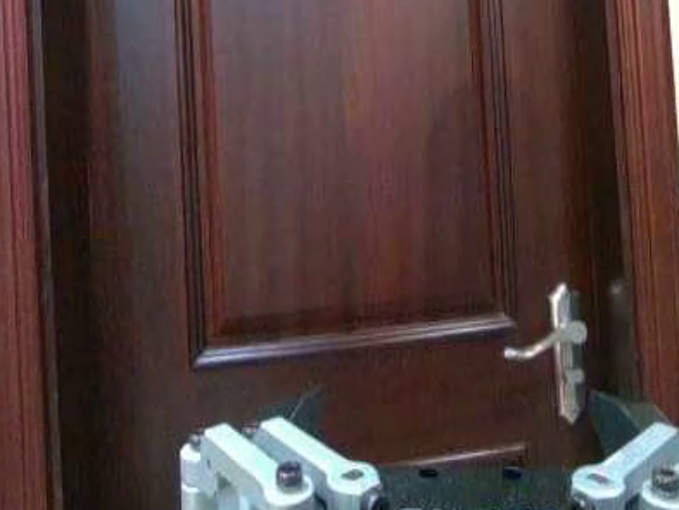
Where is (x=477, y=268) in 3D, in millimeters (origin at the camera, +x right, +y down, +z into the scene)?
(192, 13, 755)

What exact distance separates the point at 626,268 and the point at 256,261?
0.48 m

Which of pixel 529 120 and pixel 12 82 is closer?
pixel 12 82

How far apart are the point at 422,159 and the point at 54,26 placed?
45.7cm

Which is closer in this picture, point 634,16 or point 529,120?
point 634,16

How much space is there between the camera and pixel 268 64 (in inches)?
30.30

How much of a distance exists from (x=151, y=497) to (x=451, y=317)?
1.372 feet

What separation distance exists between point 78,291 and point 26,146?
0.14m

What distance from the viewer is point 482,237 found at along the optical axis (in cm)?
75.6

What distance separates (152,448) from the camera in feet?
2.50

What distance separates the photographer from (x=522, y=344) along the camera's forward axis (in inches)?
29.51

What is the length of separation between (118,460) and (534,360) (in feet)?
1.79

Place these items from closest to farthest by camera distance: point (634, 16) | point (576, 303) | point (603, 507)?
1. point (603, 507)
2. point (634, 16)
3. point (576, 303)

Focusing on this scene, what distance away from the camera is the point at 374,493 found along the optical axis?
13.6cm

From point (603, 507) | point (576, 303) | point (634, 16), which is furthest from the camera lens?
point (576, 303)

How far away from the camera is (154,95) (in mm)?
771

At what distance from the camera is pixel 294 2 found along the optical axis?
77.0 centimetres

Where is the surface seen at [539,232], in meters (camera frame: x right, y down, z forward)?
(0.281, -0.024, 0.752)

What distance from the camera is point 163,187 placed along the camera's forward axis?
76.9 centimetres

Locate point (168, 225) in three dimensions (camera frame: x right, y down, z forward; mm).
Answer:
(-214, -30, 768)

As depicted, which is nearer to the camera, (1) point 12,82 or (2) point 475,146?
(1) point 12,82

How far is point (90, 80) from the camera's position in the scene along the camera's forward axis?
768 mm

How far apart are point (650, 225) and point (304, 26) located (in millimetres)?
490
